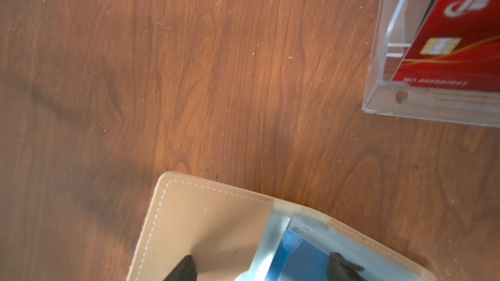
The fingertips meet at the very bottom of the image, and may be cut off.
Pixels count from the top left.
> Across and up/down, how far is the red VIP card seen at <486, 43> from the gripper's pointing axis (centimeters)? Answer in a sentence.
To line the gripper up with the red VIP card seen at <486, 43> in its own frame, it should move 8.7 cm right and 9.2 cm up.
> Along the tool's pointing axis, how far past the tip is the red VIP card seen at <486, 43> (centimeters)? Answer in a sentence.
In the gripper's forward direction, the gap from the tips to the red VIP card seen at <486, 43> measures 2.3 cm.
